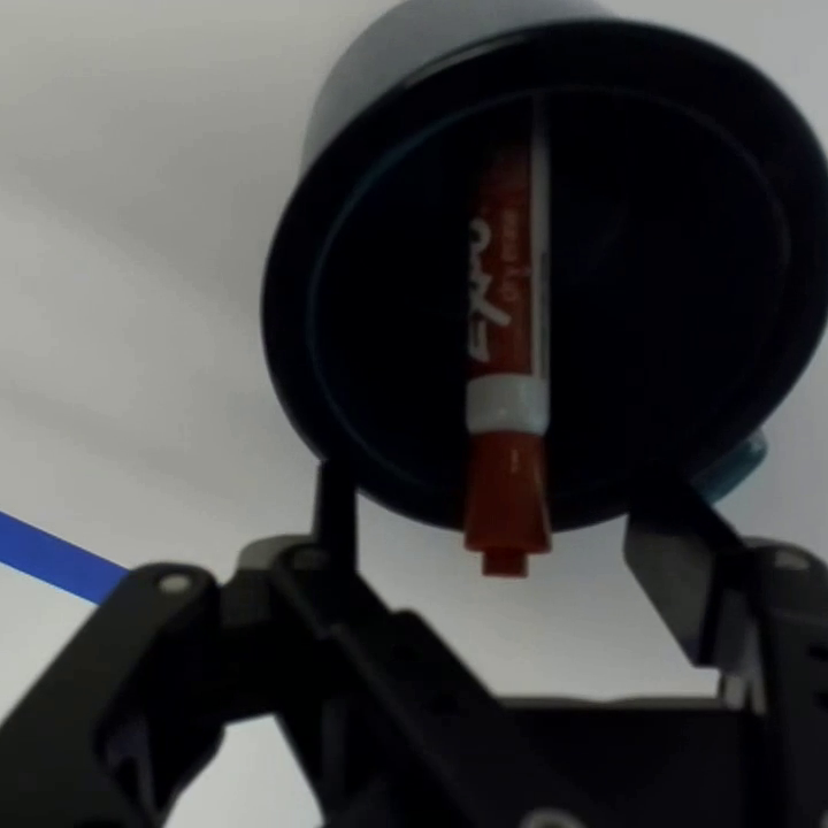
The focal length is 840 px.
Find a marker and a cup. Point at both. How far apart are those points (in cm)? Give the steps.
Marker: at (507, 334), depth ≈ 15.7 cm
Cup: at (811, 247), depth ≈ 14.4 cm
Difference across the image ≈ 5.1 cm
Depth difference = 15.7 − 14.4 = 1.3 cm
Total distance = √(difference across the image² + depth difference²) = √(5.1² + 1.3²) = 5.3 cm
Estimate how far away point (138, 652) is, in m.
0.101
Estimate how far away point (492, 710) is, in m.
0.086
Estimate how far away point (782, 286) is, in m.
0.149
